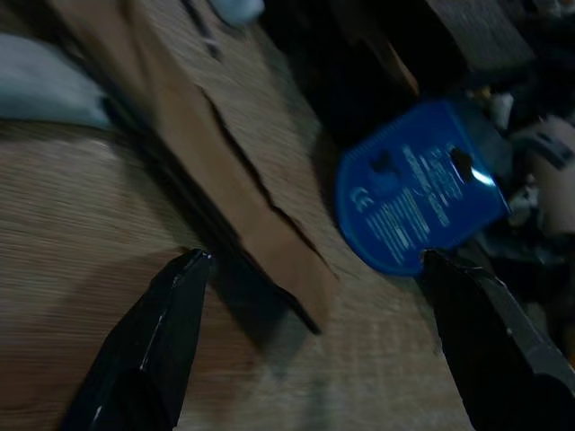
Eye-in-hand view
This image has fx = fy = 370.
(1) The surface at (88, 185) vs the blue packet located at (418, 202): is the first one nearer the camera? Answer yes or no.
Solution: Yes.
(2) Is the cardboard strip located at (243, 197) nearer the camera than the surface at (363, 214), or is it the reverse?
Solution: cardboard strip located at (243, 197)
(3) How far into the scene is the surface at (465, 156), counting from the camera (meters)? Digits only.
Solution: 0.169
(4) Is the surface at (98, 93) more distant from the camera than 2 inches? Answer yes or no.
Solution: Yes.
